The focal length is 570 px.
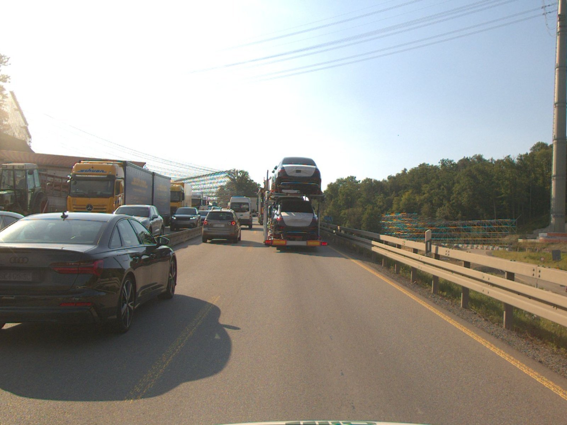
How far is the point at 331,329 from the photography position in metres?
7.52

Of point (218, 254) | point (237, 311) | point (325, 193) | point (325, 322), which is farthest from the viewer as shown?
point (325, 193)

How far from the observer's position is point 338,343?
6.72 metres

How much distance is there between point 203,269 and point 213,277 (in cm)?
153

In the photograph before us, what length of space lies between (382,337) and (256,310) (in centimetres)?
262

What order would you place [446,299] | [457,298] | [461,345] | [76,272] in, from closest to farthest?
[76,272], [461,345], [446,299], [457,298]

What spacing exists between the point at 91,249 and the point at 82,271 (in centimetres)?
59

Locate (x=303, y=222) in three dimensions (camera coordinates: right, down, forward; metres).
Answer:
(0.80, 0.36, 22.53)

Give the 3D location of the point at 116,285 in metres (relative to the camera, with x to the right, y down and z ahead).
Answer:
(-1.95, 0.82, 6.75)

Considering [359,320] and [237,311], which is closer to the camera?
[359,320]

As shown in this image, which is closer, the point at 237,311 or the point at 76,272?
the point at 76,272

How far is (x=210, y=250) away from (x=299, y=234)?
416 cm

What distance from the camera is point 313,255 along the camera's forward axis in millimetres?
21154

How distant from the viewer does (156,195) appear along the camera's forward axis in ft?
137

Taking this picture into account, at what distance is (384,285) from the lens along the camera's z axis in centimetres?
1222

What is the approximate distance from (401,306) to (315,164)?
1390 centimetres

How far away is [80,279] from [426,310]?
5538mm

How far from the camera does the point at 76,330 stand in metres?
5.69

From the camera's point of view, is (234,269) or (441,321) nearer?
(441,321)

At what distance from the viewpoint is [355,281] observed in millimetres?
13066

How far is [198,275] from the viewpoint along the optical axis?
13.7 m

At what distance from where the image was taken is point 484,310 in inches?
384

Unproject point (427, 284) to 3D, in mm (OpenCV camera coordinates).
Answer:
(3520, 1683, 13867)
